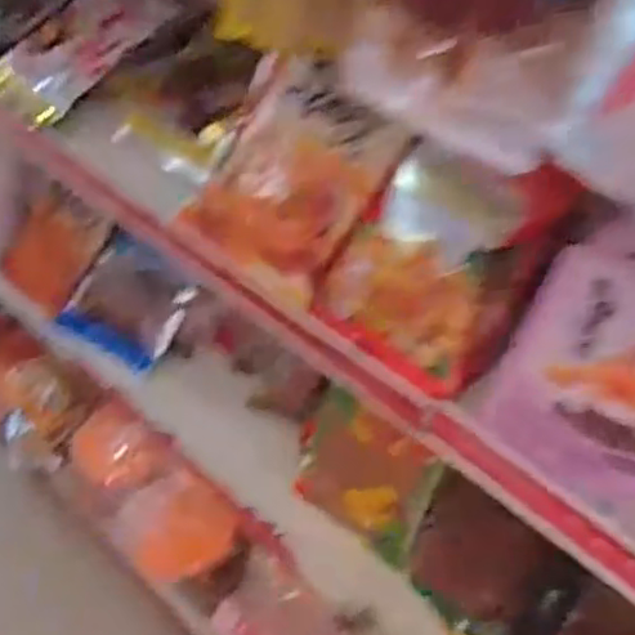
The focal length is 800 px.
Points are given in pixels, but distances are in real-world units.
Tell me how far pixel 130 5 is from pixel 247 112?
33.4 cm

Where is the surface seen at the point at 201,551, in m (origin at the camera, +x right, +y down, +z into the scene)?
(-0.159, 0.321, 1.097)

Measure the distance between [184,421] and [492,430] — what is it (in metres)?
0.60

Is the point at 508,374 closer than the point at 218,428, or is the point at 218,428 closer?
the point at 508,374

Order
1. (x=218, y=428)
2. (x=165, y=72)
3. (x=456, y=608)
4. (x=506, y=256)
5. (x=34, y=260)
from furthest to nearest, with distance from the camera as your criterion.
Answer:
(x=34, y=260), (x=218, y=428), (x=165, y=72), (x=456, y=608), (x=506, y=256)

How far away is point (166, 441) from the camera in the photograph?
1.03 m

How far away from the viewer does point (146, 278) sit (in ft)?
3.83

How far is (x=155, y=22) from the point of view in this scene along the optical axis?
1021 mm

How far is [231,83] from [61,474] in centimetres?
85.5

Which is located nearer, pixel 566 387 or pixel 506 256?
pixel 566 387

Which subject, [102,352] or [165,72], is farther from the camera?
[102,352]

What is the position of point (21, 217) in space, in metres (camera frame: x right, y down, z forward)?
(-0.446, -0.151, 1.207)

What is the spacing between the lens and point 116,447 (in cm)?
125.8

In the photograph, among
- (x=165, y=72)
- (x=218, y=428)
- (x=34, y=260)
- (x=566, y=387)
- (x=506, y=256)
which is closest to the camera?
(x=566, y=387)

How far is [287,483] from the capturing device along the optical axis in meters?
1.06

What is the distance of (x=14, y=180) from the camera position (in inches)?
45.99

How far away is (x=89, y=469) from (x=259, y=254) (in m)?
0.69

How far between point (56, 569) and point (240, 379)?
3.139ft

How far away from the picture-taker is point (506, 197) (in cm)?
64.9

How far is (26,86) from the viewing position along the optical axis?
970 millimetres

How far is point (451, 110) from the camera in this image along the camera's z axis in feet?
1.49

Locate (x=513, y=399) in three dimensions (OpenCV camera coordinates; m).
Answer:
(0.151, 0.064, 0.619)

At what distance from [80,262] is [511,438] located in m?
0.81
